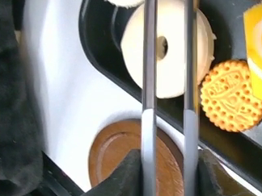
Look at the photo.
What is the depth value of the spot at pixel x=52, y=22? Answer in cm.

Close to 35.5 cm.

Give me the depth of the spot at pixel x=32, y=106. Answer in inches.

Maybe 15.7 in.

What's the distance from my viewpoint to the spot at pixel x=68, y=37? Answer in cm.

Approximately 34.3 cm.

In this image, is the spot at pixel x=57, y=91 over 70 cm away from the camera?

no

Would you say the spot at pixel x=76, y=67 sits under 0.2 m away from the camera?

no

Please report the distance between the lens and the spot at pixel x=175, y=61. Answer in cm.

Roughly 22.9 cm from the viewpoint.

